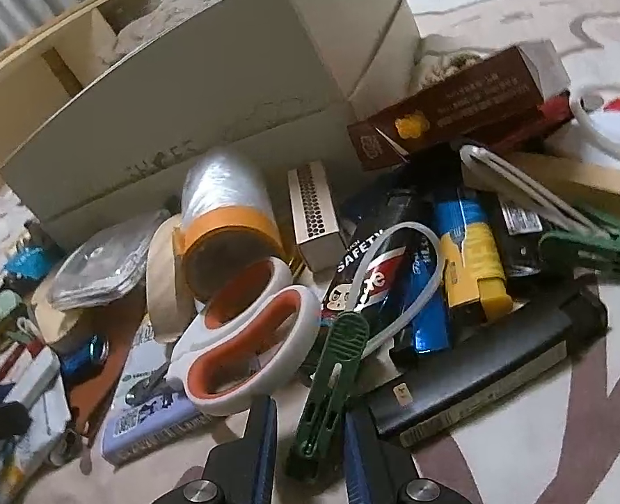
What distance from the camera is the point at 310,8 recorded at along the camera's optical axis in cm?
17.2

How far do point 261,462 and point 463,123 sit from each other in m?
0.133

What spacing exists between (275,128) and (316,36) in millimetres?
51

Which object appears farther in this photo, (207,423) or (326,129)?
(326,129)

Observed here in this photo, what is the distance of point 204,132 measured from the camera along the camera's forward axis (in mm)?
222

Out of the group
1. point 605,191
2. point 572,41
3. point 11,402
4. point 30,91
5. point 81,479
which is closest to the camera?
point 605,191

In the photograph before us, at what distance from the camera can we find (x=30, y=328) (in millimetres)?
253

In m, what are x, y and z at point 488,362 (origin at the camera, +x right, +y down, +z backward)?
(0.050, 0.030, -0.109)

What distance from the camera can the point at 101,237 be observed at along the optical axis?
0.874 ft

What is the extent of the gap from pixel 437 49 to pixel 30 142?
1.105 ft

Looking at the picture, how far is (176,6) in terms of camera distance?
0.915 meters

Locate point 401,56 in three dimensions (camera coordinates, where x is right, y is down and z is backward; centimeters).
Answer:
(6.5, -14.4, -28.5)

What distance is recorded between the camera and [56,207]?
31.2 centimetres

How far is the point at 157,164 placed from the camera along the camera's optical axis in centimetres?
24.7

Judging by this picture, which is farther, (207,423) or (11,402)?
(11,402)

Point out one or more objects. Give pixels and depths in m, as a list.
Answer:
- dark green plastic clothes peg [330,385]: 0.112 m
- long black flat box [487,378]: 0.105 m

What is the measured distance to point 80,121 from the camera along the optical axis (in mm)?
236

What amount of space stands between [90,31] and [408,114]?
1.337 m
